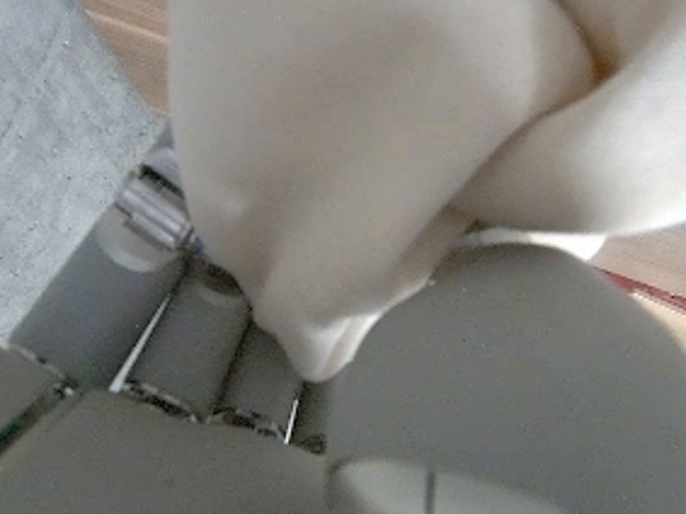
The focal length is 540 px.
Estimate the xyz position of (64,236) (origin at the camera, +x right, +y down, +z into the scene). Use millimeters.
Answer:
(-327, -20, 631)

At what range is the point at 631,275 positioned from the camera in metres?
0.626

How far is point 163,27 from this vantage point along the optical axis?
20.86 inches

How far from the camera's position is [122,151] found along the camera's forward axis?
70.0cm

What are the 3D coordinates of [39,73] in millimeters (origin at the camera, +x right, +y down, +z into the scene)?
(-293, -161, 533)

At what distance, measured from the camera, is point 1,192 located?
525 mm

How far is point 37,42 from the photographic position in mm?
520

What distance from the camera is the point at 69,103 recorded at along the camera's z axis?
1.914 feet

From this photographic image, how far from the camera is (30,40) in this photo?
0.512 m

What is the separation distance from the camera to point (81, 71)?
1.925ft

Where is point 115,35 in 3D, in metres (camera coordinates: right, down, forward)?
(-0.237, -0.210, 0.576)

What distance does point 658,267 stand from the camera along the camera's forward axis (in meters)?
0.590
